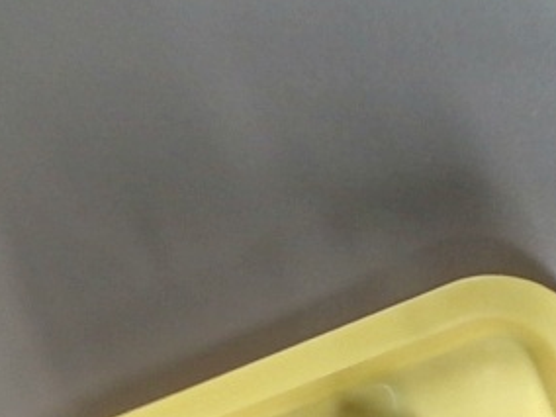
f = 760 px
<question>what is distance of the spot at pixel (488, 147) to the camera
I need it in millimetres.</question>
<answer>I'd estimate 276 millimetres.</answer>
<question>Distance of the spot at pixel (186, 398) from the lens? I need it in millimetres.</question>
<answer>The depth is 287 millimetres.</answer>
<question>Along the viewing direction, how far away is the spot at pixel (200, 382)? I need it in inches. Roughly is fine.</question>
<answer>Roughly 12 inches.</answer>
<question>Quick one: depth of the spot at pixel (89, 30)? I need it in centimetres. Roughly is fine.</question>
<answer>I'd say 33 centimetres.</answer>
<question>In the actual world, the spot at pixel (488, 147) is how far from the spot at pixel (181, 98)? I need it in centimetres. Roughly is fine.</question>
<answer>It comes to 12 centimetres.</answer>
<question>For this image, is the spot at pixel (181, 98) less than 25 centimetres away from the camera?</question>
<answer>No.</answer>
